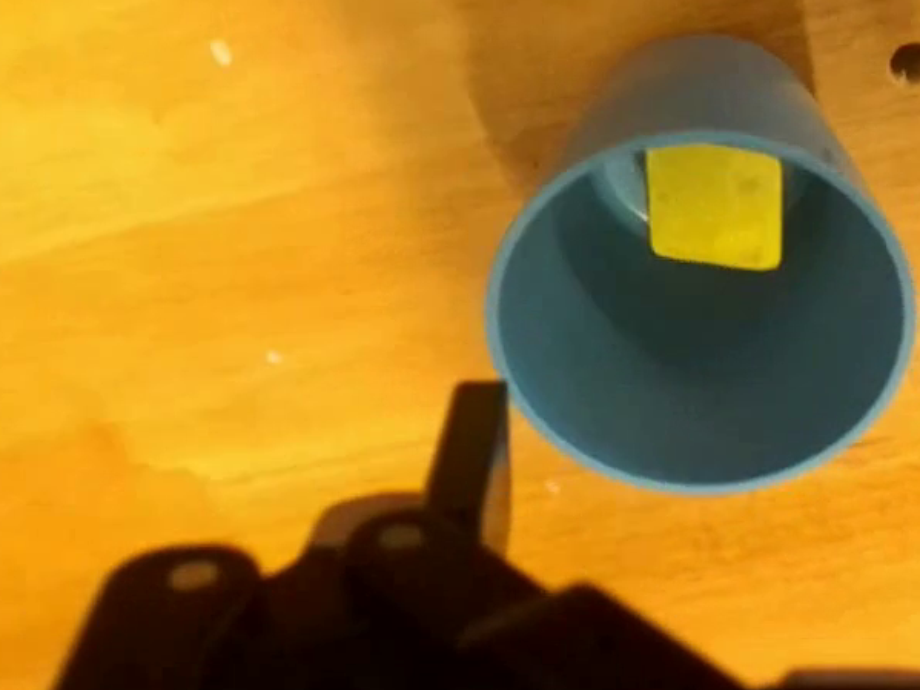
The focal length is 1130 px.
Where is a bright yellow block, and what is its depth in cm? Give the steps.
Location: (714, 208)
Endpoints: (645, 208), (784, 208)
Size in the image = 784 - 645 = 139 px
True size ≈ 2.9 cm
Depth = focal length × true size / size in the image = 1130 × 2.9 / 139 = 23.6 cm
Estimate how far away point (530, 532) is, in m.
0.34
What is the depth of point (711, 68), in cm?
22.1
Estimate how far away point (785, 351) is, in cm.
23.4
